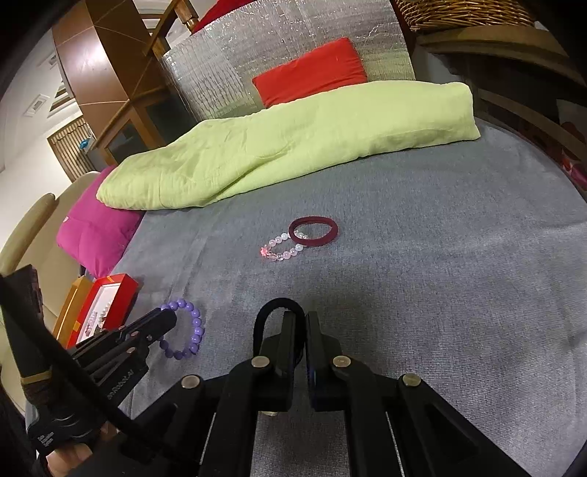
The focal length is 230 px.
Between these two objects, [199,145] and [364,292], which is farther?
[199,145]

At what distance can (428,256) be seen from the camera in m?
0.17

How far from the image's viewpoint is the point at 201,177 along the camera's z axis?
0.39 m

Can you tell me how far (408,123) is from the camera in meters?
0.26

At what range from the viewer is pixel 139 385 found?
184 mm

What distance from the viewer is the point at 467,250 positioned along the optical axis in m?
0.16

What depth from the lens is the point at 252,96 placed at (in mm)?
753

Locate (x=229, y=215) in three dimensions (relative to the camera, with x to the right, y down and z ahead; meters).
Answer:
(-0.108, -0.069, 0.348)

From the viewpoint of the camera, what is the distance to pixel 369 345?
143mm

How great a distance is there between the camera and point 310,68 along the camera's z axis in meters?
0.58

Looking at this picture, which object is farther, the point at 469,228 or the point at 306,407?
the point at 469,228

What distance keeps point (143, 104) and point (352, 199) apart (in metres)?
1.00

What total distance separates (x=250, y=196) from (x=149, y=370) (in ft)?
0.99

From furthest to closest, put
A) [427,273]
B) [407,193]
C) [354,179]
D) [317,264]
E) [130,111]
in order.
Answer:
[130,111], [354,179], [407,193], [317,264], [427,273]

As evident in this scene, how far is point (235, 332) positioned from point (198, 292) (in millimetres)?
89

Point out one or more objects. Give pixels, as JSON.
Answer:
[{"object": "black band", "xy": [271, 307]}]

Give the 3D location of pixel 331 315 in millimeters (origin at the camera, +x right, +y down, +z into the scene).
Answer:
(27, 44, 171)

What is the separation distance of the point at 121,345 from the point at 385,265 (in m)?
0.22
